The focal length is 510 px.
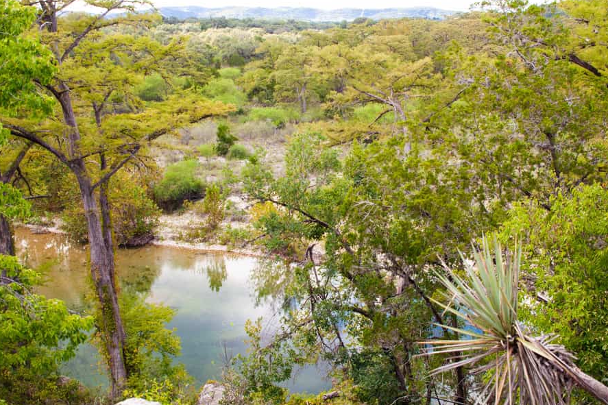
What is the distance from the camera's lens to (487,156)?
1103cm

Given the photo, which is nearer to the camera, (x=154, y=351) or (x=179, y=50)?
(x=179, y=50)

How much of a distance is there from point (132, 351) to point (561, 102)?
40.7ft

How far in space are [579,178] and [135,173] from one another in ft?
73.2

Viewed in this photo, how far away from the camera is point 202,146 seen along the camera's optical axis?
34.8 meters

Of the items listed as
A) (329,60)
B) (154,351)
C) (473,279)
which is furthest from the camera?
(329,60)

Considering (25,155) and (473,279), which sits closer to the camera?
(473,279)

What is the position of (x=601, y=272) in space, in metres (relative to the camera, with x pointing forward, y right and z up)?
(6.39, 3.79, -0.89)

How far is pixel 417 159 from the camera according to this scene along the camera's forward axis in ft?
36.2

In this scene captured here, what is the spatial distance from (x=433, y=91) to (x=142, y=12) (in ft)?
52.4

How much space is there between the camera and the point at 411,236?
34.8ft

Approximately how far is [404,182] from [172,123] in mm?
6373

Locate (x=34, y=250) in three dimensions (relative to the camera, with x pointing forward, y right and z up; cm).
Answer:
(2717, -1390, -246)

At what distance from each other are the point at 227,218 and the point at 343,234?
19871mm

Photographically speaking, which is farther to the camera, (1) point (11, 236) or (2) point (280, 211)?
(1) point (11, 236)

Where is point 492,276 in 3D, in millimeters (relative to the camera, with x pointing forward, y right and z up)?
(4474, 1668, -653)

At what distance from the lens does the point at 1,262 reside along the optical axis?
725 cm

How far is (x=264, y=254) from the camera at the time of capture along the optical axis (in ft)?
40.9

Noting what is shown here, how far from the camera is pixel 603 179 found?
11151 millimetres

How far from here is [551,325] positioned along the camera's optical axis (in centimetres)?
633

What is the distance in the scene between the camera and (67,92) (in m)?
12.6

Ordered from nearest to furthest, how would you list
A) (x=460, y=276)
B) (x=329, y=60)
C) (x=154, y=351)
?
(x=460, y=276), (x=154, y=351), (x=329, y=60)

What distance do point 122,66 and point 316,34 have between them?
45.3m
